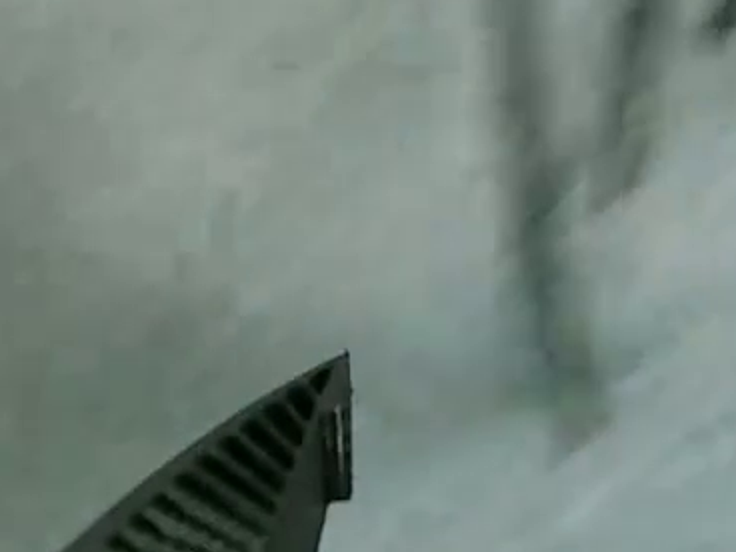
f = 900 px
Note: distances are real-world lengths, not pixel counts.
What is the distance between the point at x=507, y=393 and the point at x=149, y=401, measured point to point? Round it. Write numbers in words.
Nine centimetres.
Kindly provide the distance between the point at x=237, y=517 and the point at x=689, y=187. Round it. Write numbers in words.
Twelve centimetres.
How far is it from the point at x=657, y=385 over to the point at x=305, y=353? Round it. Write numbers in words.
Eight centimetres.
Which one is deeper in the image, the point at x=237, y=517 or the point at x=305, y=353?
The point at x=305, y=353.
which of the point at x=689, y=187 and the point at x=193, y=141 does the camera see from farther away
The point at x=193, y=141.
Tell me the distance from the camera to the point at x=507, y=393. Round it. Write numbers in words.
Twenty centimetres.
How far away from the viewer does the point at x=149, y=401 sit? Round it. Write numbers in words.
Twenty-three centimetres.
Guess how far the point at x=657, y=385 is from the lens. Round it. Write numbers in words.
Nineteen centimetres.
